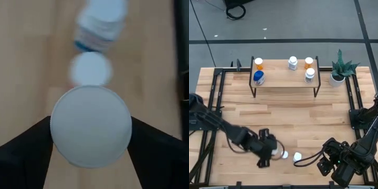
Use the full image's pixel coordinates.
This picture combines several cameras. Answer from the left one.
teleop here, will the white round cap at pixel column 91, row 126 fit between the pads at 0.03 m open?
no
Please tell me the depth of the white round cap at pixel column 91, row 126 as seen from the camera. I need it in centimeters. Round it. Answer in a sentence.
The estimated depth of the white round cap at pixel column 91, row 126 from the camera is 9 cm.
